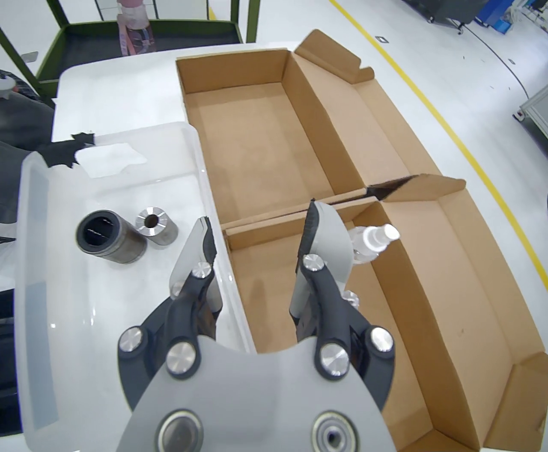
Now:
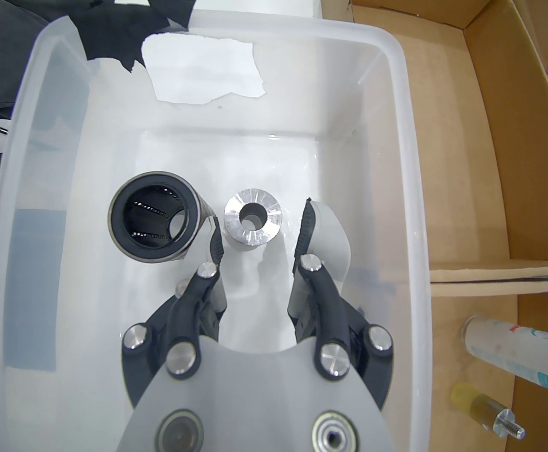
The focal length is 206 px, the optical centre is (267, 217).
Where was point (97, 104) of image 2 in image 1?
[56, 188]
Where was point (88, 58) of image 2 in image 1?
[48, 167]
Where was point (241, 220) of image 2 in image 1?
[146, 225]
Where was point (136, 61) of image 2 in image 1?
[73, 163]
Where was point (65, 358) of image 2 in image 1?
[57, 349]
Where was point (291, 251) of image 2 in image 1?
[192, 240]
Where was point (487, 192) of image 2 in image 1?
[311, 173]
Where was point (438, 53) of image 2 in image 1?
[264, 103]
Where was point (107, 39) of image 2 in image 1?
[57, 157]
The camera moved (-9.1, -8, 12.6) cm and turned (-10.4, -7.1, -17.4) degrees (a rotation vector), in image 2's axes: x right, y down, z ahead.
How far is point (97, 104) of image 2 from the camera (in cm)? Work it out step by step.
In image 1: (56, 188)
Lens distortion: too large to triangulate
Depth by eye ≈ 14.5 cm
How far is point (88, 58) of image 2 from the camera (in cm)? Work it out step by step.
In image 1: (48, 167)
Lens distortion: too large to triangulate
Depth by eye ≈ 11.4 cm
